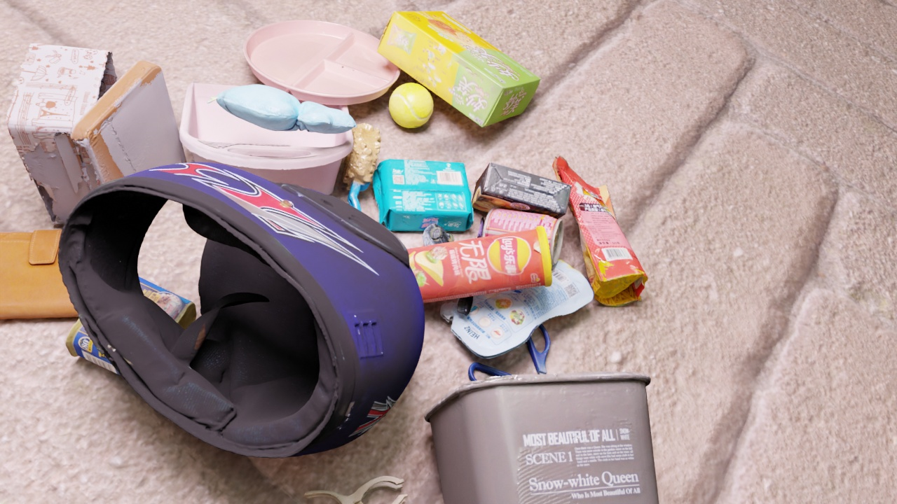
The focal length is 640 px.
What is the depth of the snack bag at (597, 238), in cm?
89.3
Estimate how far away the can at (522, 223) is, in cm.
84.1
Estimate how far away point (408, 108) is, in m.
0.92
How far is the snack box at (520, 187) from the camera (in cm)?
88.1
